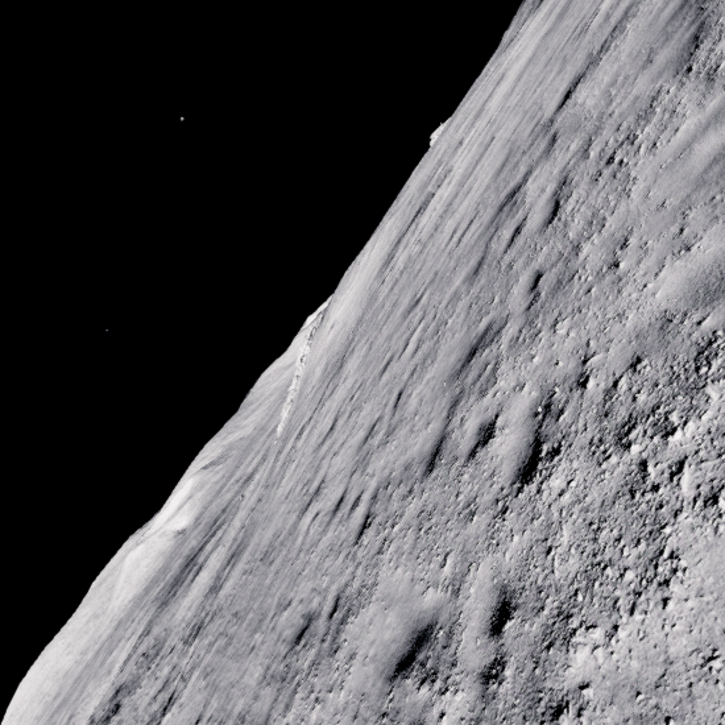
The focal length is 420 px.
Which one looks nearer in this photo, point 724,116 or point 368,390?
point 724,116

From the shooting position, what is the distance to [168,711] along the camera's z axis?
17.7m

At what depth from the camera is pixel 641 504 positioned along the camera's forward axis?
109 inches

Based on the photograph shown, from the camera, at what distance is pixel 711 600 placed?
7.08 feet

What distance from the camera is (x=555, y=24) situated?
608 inches

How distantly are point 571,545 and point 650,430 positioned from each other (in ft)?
3.30

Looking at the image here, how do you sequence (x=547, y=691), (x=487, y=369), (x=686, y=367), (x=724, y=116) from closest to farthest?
(x=547, y=691) < (x=686, y=367) < (x=724, y=116) < (x=487, y=369)

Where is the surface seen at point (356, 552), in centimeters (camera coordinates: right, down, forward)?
(-10, 323, 698)

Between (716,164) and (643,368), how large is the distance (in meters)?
1.98

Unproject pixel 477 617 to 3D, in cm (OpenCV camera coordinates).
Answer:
(101, 224, 362)

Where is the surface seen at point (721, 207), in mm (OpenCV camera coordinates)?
(2835, -1213, 3439)

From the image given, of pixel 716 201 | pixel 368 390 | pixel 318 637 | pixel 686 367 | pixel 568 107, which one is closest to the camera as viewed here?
pixel 686 367

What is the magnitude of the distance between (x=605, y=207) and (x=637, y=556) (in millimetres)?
4080

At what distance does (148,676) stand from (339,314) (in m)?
31.0

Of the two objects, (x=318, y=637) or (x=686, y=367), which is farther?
(x=318, y=637)

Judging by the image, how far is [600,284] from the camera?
442 centimetres

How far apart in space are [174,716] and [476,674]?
18.6 metres

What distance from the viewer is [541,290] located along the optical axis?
554 centimetres

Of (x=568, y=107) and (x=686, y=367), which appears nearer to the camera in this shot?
(x=686, y=367)

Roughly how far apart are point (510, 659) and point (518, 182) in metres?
8.51

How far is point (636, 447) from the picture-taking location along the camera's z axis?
3.03 m

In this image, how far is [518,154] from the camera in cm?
1001

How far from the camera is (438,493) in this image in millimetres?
5369
